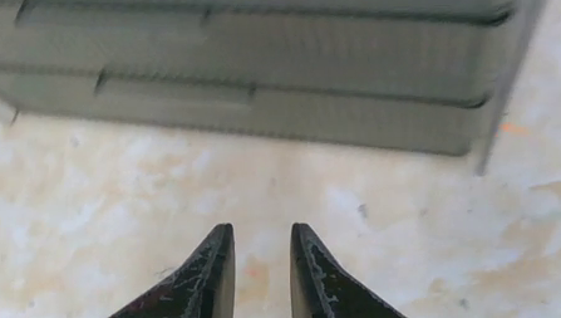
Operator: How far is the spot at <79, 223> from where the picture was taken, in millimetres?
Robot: I'd estimate 271 millimetres.
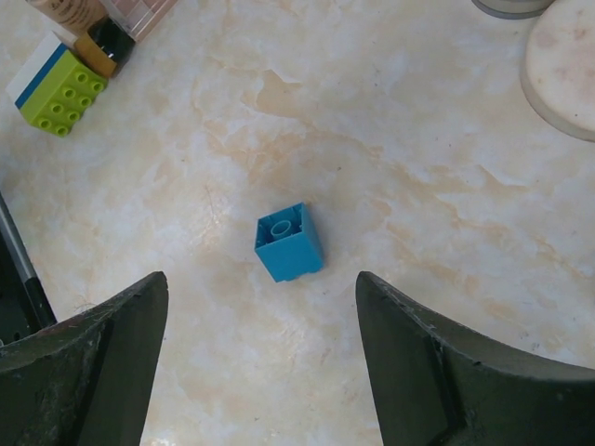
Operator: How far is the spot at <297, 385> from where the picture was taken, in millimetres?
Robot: I'd estimate 244 millimetres.
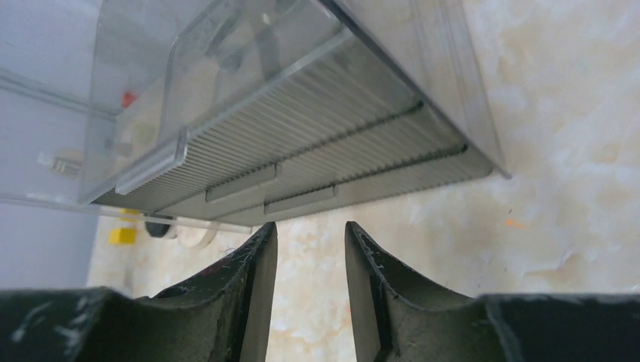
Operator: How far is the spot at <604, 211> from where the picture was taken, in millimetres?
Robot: I'd estimate 164 millimetres.
